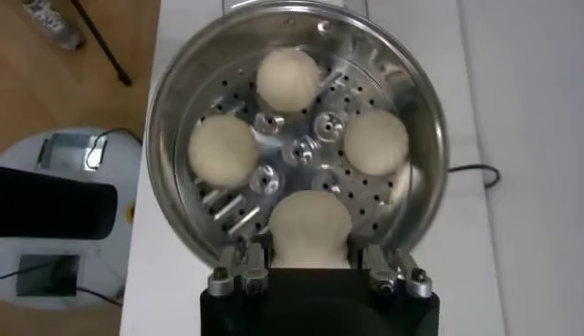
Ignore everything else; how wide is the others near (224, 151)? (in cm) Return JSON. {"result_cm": 7.3}
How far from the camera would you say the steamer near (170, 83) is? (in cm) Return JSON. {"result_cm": 29.4}
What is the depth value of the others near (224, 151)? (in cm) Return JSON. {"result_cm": 30.6}
